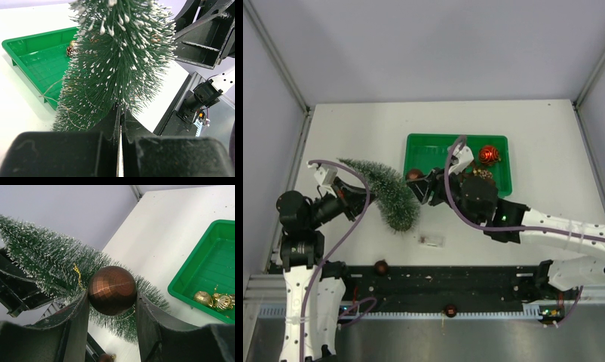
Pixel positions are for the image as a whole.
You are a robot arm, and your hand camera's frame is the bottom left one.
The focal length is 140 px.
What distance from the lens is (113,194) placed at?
0.72 meters

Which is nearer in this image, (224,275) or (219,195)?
(224,275)

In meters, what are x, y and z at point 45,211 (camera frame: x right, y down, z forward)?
(-0.282, -0.245, 0.553)

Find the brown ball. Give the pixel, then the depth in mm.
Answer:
[112, 290], 127 mm

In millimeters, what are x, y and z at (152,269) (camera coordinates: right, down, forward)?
(119, -16, 493)

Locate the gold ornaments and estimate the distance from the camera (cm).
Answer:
[215, 300], 33.6 cm

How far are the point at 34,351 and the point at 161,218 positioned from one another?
64.6 centimetres

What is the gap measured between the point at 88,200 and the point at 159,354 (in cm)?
70.6

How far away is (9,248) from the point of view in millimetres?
167

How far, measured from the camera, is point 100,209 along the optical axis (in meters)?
0.70

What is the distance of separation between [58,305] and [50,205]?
0.43 metres

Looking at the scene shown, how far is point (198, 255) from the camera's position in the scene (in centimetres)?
39.1

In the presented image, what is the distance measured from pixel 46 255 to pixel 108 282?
9.8cm

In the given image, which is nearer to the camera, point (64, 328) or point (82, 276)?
point (64, 328)

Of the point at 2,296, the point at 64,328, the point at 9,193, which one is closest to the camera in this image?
the point at 64,328

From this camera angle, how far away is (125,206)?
2.587 ft

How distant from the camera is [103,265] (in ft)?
0.67

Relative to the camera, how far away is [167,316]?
3.39 inches

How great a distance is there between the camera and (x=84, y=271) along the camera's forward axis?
0.643 feet
